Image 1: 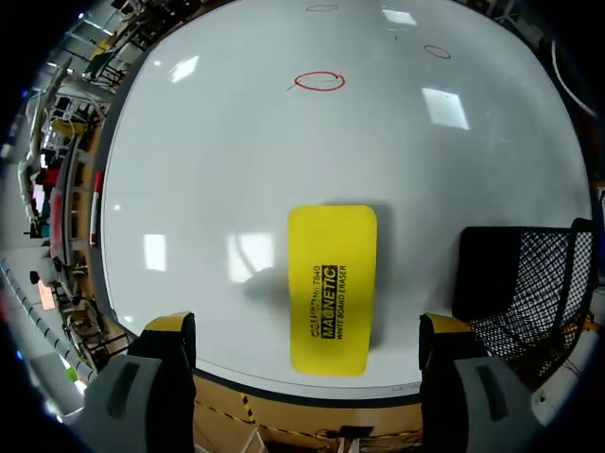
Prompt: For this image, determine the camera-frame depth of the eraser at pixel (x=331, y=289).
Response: about 10.6 cm

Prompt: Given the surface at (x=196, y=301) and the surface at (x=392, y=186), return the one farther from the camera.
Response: the surface at (x=196, y=301)

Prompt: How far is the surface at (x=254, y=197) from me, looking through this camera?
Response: about 14.2 cm

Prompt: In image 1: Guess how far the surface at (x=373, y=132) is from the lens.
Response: about 12.5 cm

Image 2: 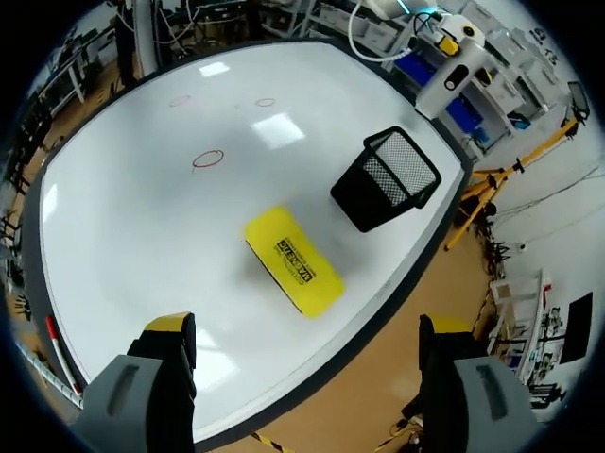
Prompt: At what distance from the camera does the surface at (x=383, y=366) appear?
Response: about 96.2 cm

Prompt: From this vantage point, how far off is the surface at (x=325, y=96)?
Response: about 31.5 cm

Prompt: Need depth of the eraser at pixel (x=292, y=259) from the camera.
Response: about 18.4 cm

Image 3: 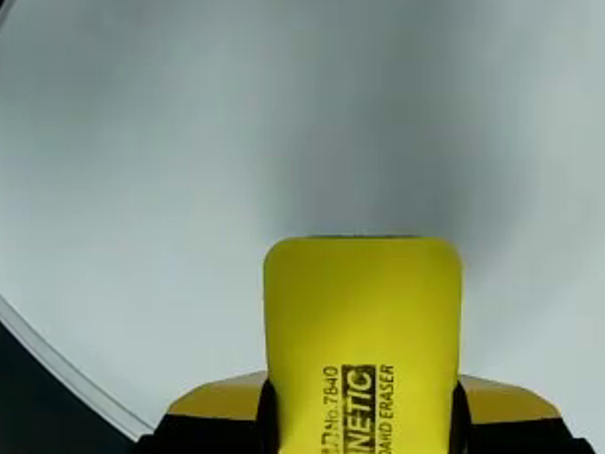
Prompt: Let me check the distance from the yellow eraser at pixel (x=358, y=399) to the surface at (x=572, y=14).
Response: about 19.5 cm

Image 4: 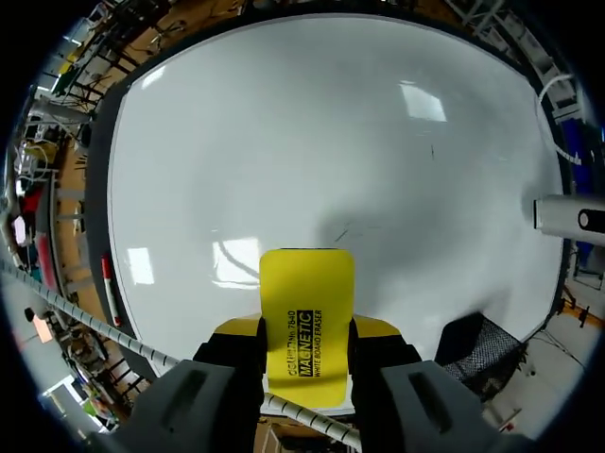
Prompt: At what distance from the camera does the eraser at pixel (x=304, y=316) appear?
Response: about 9.2 cm

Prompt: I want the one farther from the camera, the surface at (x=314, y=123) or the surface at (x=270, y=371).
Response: the surface at (x=314, y=123)

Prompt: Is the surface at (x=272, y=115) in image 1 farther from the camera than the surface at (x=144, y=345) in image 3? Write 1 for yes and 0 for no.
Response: 0

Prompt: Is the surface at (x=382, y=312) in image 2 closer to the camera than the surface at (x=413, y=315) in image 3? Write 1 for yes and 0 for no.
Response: 0

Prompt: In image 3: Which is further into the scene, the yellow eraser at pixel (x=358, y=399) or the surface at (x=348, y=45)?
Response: the surface at (x=348, y=45)

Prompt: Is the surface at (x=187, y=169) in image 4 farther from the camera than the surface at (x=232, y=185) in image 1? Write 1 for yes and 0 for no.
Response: 1

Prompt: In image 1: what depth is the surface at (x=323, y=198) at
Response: about 13.3 cm

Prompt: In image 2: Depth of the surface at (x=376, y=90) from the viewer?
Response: about 38.2 cm

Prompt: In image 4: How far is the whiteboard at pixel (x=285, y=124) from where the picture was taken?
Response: about 17.2 cm

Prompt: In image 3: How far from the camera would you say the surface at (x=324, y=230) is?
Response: about 18.2 cm

